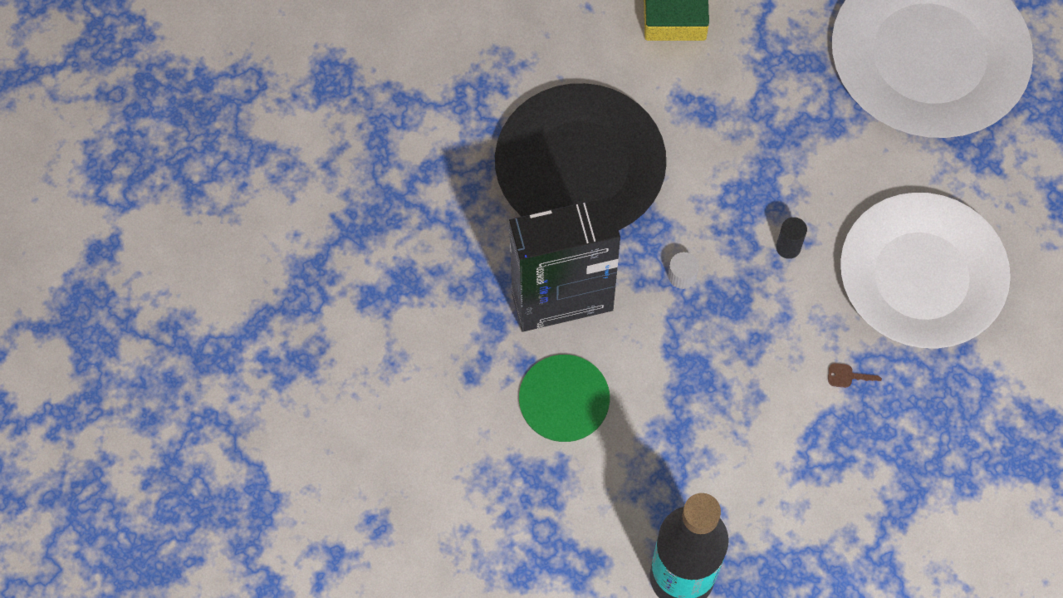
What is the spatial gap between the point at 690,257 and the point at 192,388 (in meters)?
0.498

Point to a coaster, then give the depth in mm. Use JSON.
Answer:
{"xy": [564, 398], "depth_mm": 1756}

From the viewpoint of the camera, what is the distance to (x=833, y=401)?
5.767 ft

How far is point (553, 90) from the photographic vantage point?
1.866m

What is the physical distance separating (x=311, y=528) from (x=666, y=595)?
336 mm

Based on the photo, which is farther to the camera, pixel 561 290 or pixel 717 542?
pixel 561 290

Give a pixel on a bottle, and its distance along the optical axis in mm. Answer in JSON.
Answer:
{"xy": [689, 550], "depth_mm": 1532}

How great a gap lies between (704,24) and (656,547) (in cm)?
57.2

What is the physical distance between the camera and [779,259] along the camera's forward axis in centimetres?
181.2

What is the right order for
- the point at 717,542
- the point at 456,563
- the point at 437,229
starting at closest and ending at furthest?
the point at 717,542
the point at 456,563
the point at 437,229

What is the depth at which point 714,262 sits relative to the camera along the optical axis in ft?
5.944

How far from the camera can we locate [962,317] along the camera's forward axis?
1778mm

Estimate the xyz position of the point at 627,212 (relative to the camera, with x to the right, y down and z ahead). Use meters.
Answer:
(0.095, -0.086, 1.818)

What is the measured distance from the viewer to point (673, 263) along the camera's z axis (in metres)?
1.783

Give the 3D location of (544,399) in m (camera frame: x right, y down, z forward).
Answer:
(0.012, 0.096, 1.756)

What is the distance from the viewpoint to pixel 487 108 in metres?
1.876

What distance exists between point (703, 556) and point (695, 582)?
57 millimetres

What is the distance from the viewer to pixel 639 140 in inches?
72.82
